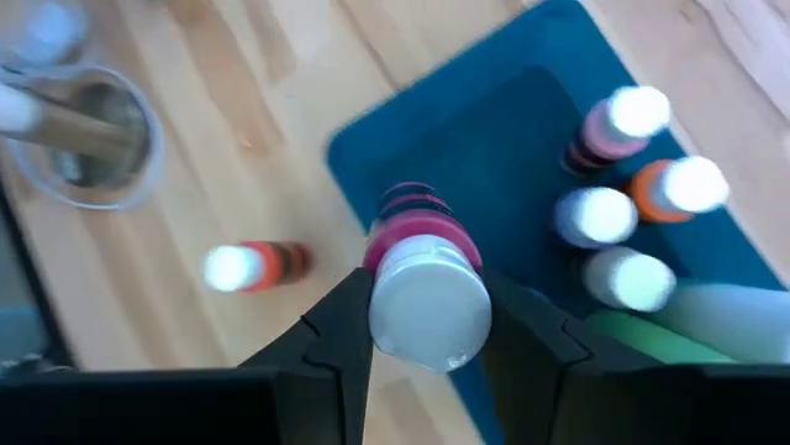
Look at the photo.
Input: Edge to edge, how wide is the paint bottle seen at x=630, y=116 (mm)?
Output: 34 mm.
